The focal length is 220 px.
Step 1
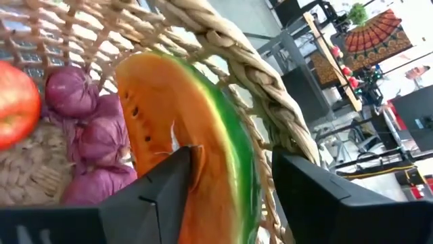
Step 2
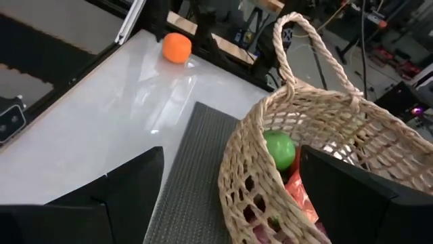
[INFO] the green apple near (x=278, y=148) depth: 396 mm.
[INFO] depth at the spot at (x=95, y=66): 455 mm.
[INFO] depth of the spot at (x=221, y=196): 307 mm.
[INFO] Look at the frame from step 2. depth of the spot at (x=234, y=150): 293 mm.
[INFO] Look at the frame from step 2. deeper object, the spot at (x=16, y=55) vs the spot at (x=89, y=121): The spot at (x=16, y=55).
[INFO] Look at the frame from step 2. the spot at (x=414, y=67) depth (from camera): 3985 mm.
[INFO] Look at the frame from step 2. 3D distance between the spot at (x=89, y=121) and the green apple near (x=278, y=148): 333 mm.
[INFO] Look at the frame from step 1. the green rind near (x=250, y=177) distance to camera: 101 mm.
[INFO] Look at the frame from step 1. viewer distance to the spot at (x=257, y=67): 100 mm.
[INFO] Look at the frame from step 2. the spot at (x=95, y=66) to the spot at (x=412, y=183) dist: 604 mm.
